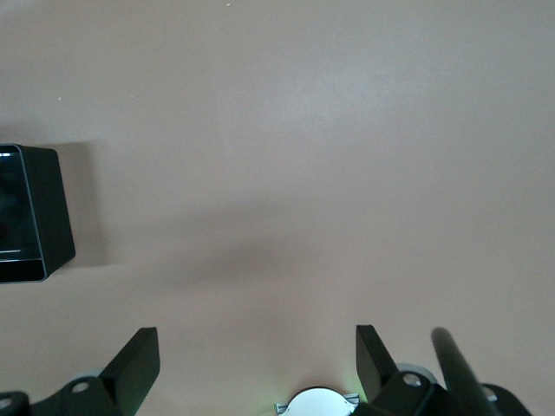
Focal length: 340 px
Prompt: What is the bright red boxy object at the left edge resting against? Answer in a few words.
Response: It's black, not red; a pale surface.

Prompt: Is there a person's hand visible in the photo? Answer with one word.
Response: No

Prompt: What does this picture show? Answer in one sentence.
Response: A plain, pale surface is seen with a dark boxy object at the left edge, black gripper parts along the bottom, and a white rounded object partly visible between them.

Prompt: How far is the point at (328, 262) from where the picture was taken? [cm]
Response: 67.3

